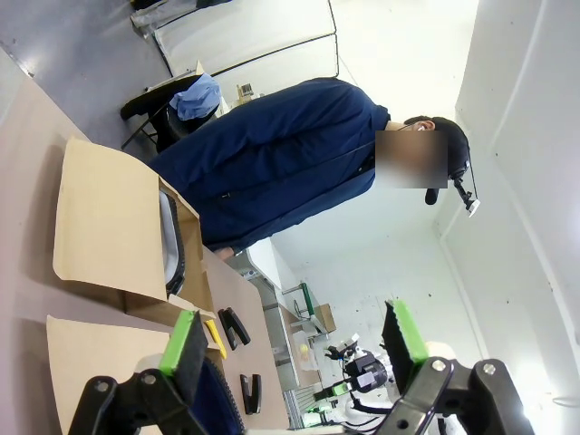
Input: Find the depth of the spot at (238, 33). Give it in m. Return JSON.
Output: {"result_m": 2.668}
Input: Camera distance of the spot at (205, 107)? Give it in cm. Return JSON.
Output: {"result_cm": 202.5}
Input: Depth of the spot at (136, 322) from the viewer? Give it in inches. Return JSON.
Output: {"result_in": 19.4}
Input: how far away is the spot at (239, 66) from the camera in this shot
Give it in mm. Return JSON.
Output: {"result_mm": 2911}
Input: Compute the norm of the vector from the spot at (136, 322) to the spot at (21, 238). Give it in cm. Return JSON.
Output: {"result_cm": 25.0}
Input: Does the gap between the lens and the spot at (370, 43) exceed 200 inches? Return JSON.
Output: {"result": false}
